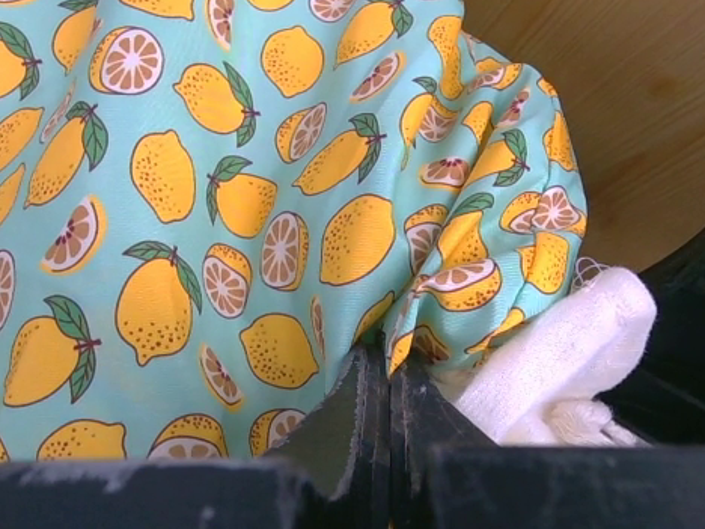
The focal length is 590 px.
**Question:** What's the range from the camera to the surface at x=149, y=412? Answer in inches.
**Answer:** 5.0 in

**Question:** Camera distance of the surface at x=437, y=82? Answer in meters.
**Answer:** 0.161 m

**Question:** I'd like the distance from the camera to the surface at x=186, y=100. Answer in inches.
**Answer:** 6.2 in

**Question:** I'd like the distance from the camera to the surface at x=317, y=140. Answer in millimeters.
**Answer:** 162 mm

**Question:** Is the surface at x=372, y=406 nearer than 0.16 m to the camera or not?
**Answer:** Yes

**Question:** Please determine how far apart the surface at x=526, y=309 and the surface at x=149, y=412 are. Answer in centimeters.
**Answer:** 8.4 cm

